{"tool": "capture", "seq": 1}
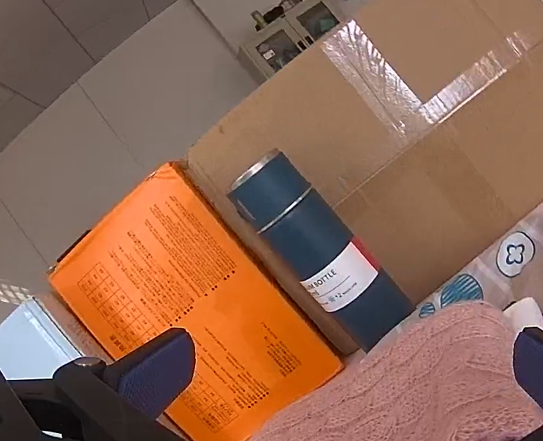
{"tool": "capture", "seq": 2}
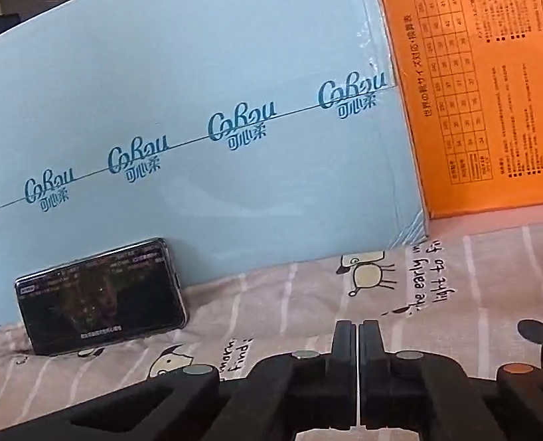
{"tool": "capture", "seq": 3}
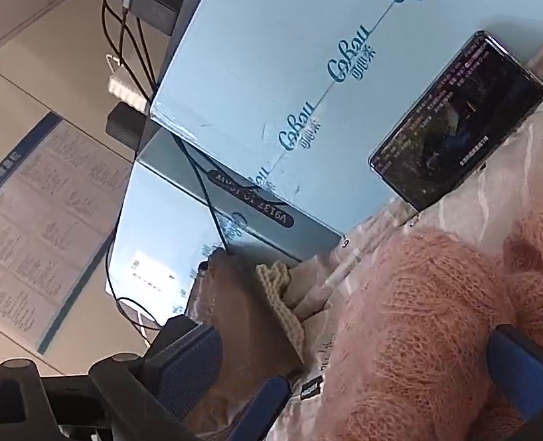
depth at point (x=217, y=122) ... 47.4 centimeters.
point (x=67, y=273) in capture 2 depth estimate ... 40.9 centimeters.
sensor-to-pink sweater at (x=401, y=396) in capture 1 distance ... 22.7 centimeters.
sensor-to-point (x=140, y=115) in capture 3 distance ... 70.9 centimeters.
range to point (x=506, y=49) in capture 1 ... 44.7 centimeters.
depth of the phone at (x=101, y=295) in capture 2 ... 40.2 centimeters.
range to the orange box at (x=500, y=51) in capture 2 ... 36.9 centimeters.
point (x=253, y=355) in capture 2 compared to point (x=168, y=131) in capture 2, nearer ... Point (x=253, y=355) in capture 2.
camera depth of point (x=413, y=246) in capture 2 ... 37.7 centimeters.
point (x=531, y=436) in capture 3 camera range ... 5.8 centimeters.
